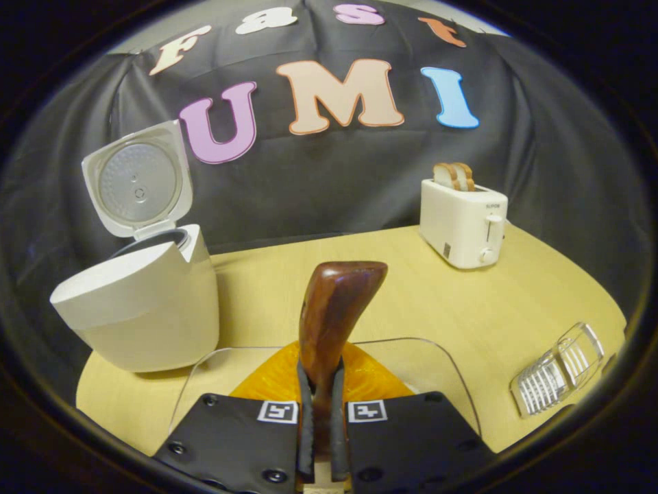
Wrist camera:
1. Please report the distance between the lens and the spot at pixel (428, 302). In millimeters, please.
The depth is 339 millimeters.
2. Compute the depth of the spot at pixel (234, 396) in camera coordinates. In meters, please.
Looks like 0.061 meters.
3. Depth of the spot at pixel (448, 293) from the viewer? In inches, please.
The depth is 13.6 inches.
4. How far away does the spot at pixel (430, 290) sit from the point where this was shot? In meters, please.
0.365 meters or so.
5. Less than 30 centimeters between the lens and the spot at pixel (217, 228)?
nope
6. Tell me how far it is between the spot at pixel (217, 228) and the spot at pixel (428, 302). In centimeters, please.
About 69.2 centimeters apart.
